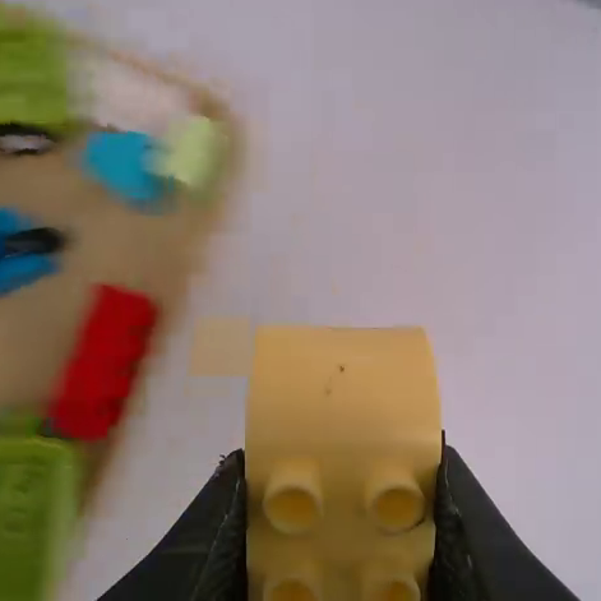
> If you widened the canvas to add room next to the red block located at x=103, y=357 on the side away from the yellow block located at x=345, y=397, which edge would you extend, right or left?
Left
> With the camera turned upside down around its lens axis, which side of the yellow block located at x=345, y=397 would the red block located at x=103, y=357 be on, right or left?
Right
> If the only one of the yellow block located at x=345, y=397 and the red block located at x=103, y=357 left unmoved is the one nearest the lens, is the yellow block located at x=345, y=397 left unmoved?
Yes
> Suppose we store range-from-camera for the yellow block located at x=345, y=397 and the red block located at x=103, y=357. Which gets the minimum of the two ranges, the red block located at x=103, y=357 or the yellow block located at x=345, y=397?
The yellow block
